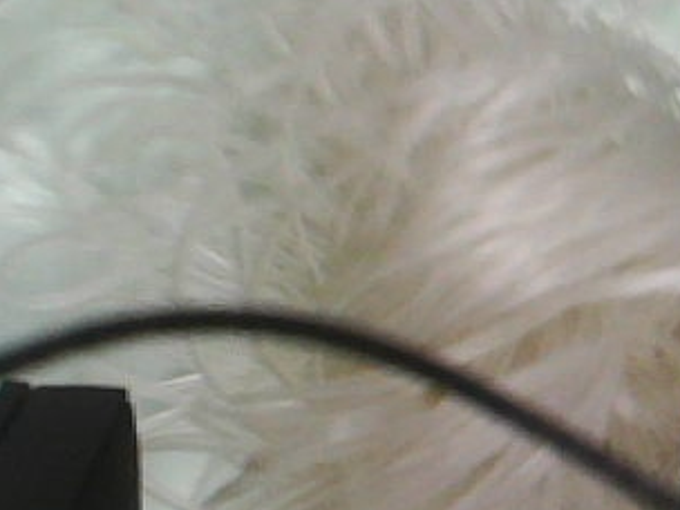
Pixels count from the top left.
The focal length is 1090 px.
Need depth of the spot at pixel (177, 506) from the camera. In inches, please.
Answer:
~7.1 inches
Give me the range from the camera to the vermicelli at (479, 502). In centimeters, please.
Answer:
~16.5 centimeters
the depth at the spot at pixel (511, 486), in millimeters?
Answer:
~164 millimeters
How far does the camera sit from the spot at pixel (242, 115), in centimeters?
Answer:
~19.2 centimeters
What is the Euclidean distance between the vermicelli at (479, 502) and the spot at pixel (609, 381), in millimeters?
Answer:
~27 millimeters
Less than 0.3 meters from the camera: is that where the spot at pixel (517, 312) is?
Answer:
Yes
